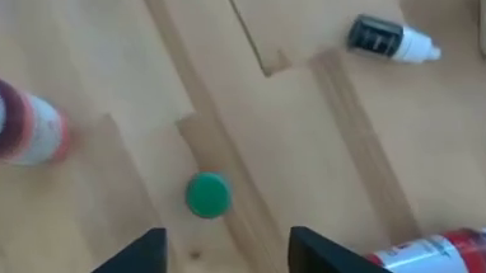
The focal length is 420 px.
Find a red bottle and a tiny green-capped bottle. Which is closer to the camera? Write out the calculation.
Red bottle: pixel (461, 258), depth ≈ 20.4 cm
Tiny green-capped bottle: pixel (206, 194), depth ≈ 17.5 cm
Depths: 17.5 < 20.4
Closer to the camera: tiny green-capped bottle
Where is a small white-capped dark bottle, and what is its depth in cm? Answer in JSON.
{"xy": [391, 39], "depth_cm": 21.8}
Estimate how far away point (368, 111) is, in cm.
23.5
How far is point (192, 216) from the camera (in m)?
0.234
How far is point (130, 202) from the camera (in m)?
0.234
